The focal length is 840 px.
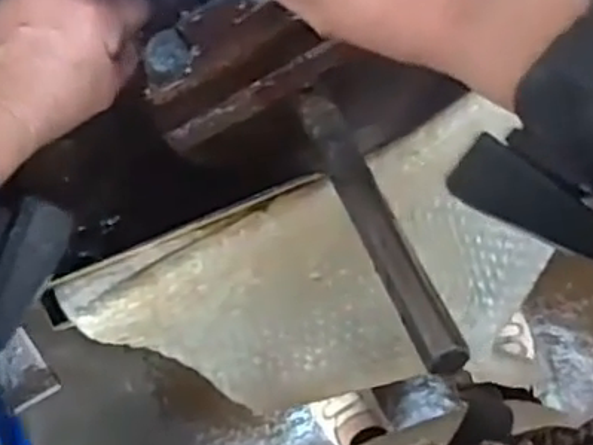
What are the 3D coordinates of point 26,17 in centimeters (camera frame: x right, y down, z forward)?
(-13.6, -10.3, 41.7)

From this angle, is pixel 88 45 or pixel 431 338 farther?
pixel 88 45

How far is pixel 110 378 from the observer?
4.210 feet

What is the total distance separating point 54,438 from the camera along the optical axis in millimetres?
1282

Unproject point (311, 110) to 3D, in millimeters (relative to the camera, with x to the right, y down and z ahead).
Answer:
(8, -58, 434)

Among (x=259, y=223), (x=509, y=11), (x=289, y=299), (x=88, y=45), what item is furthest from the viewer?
(x=289, y=299)

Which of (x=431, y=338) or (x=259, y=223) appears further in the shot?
(x=259, y=223)

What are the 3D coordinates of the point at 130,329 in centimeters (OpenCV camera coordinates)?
(-10.9, 7.0, 54.3)

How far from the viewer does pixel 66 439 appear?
1.29 m

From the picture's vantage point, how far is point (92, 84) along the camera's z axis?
0.43 m

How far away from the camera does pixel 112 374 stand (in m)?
1.28

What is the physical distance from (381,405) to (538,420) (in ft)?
0.72

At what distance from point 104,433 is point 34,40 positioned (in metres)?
0.99

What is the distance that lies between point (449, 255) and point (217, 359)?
19.4 cm

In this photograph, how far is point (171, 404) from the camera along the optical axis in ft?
4.21

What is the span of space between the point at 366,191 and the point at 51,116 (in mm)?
162

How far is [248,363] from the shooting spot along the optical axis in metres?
0.63

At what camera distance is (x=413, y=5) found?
35.2cm

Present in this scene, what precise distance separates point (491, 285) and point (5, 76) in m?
0.35

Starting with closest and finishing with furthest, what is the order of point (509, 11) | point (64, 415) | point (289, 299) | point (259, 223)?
point (509, 11), point (259, 223), point (289, 299), point (64, 415)

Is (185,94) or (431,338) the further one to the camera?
(185,94)

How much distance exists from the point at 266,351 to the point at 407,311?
0.924 feet

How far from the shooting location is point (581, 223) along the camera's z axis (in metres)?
0.33
